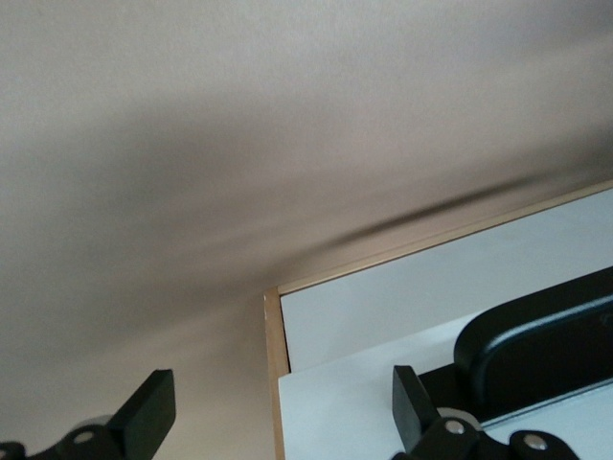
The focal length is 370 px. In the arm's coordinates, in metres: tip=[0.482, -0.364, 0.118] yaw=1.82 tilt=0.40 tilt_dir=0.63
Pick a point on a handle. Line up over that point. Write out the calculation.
Handle: at (536, 345)
Where the gripper would land: (268, 246)
Offset right in the image ≈ 0.094 m
Offset up in the image ≈ 0.027 m (measured in the arm's xy plane; from this camera angle, the point appears below the landing spot)
Image right, in the arm's axes = (cos(yaw), sin(yaw)) = (cos(1.82), sin(1.82)) = (-0.247, 0.969)
Image up, in the arm's axes = (-sin(yaw), cos(yaw)) = (-0.969, -0.247)
Move = offset right × image right + offset up × image up = 0.094 × (-0.247, 0.969) + 0.027 × (-0.969, -0.247) = (-0.049, 0.084) m
Goal = tip + move = (0.482, -0.364) + (-0.049, 0.084) = (0.433, -0.280) m
Distance to move = √((-0.049)² + 0.084²) = 0.097 m
Already lined up (within 0.02 m)? 0.097 ≥ 0.02, so no
